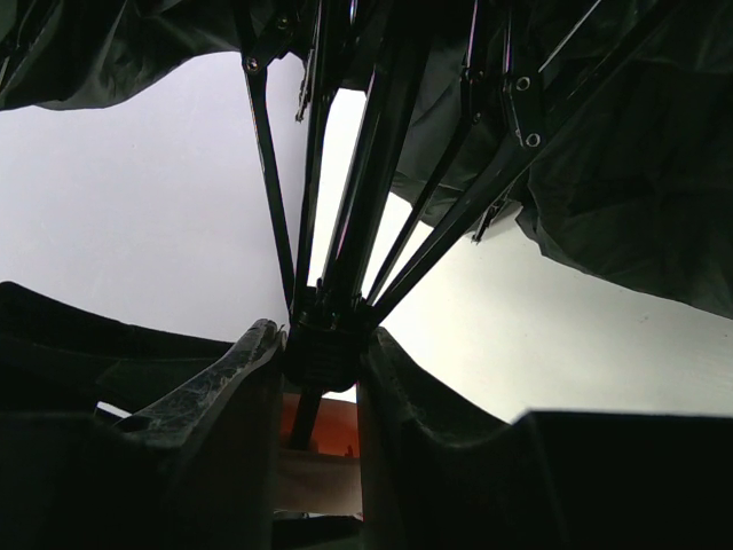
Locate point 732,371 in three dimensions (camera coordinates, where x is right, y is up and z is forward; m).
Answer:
(0.160, -0.043, 0.228)

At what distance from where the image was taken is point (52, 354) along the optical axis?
0.150 m

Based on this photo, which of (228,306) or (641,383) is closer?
(641,383)

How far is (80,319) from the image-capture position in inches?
6.32

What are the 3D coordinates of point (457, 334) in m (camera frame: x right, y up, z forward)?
(0.070, -0.046, 0.389)

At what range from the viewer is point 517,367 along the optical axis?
33.6 centimetres

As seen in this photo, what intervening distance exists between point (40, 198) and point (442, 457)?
0.636 m

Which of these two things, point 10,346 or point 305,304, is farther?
point 10,346

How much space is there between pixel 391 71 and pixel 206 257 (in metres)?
0.579

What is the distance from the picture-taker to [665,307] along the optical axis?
25.3cm

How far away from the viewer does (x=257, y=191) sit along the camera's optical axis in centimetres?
66.2

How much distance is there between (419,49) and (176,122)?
57.7 centimetres

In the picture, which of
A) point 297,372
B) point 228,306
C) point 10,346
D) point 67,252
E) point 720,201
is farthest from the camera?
point 228,306

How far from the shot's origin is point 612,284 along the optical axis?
27.8 cm

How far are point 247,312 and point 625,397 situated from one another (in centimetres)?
50.6

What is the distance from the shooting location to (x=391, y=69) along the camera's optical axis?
4.11 inches

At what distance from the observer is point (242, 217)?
65.6cm

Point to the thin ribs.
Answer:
(267, 173)

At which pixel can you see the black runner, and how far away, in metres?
(323, 356), 0.120 metres
